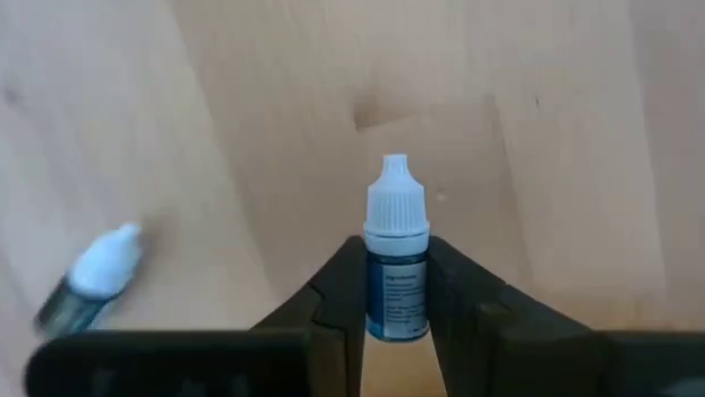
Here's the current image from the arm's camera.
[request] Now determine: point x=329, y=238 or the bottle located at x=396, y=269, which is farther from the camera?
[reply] That's point x=329, y=238.
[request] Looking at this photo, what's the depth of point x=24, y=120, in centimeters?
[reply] Maybe 13 centimeters.
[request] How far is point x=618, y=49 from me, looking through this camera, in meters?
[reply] Looks like 0.12 meters.
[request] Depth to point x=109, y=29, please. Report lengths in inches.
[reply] I'd estimate 5 inches.
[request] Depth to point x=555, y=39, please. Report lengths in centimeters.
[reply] Roughly 12 centimeters.
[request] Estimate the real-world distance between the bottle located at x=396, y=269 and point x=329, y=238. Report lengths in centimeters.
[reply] roughly 5 centimeters
